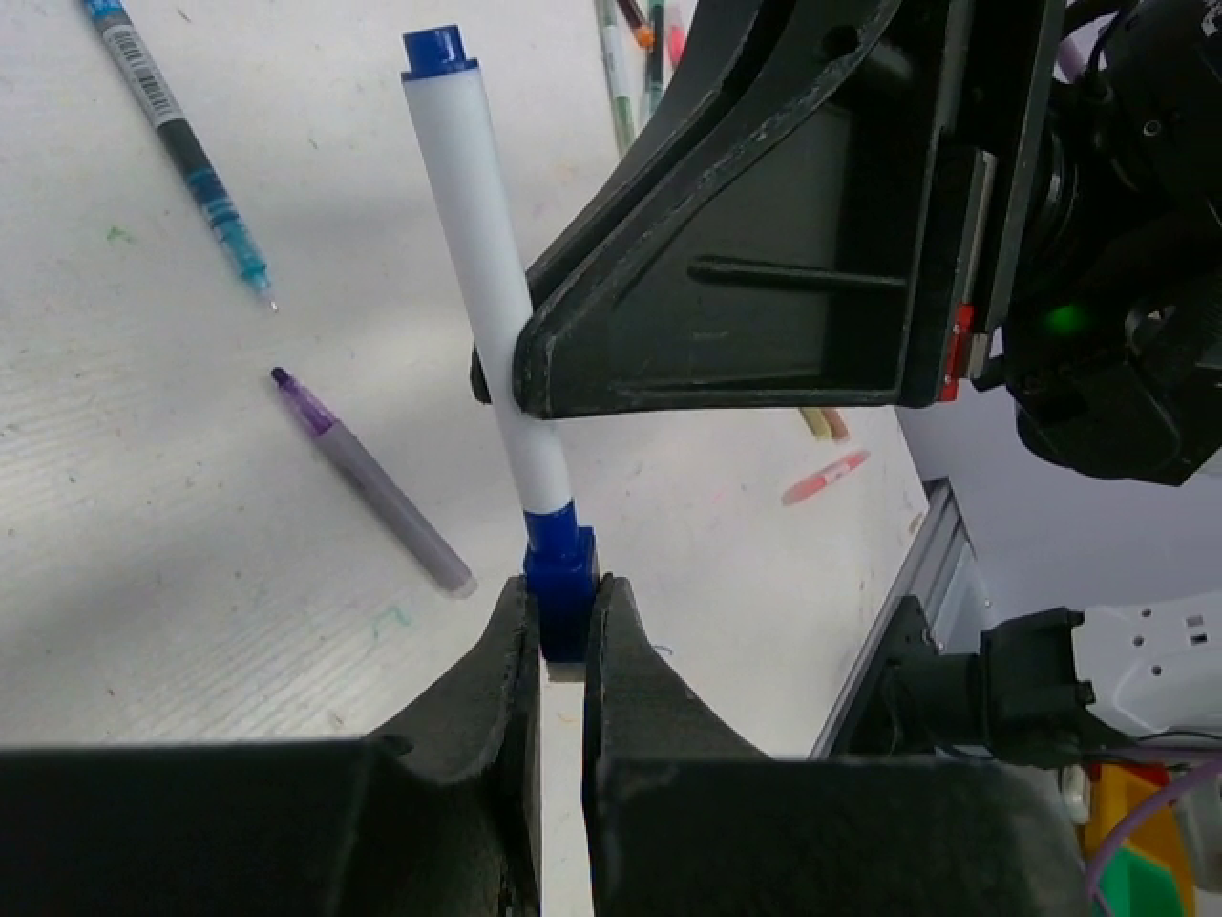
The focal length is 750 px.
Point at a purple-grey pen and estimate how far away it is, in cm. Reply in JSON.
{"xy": [333, 438], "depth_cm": 25.4}
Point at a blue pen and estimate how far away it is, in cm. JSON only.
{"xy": [138, 56], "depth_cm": 22.8}
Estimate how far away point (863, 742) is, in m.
0.488
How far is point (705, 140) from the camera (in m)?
0.118
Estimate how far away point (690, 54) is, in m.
0.134
